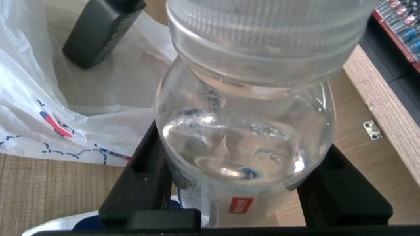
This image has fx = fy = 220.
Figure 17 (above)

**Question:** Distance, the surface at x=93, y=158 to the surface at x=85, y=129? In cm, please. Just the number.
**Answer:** 4.3

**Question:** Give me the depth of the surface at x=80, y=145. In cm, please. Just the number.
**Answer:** 21.0

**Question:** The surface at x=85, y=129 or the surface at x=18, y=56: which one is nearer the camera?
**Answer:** surface at x=18, y=56

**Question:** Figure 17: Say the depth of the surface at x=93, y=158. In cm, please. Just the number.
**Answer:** 22.6

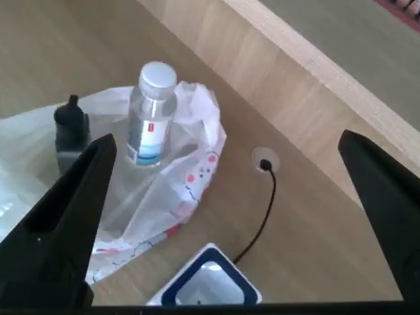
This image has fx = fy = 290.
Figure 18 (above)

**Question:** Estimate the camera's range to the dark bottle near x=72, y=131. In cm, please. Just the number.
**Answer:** 34.7

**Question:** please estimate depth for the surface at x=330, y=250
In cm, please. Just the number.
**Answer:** 49.2

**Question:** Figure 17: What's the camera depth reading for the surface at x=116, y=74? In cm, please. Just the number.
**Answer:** 30.5

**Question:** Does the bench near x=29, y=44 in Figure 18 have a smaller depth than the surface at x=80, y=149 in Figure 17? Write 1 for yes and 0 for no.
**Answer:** 0

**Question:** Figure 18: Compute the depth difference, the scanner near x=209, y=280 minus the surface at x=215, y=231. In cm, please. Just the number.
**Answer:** -7.2

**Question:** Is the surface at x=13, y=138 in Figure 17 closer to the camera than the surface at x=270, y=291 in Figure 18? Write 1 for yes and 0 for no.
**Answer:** 1

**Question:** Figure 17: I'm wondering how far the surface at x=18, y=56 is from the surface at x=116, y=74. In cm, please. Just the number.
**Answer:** 14.0

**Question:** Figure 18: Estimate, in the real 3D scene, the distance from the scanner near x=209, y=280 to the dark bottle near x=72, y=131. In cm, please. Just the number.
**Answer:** 26.0

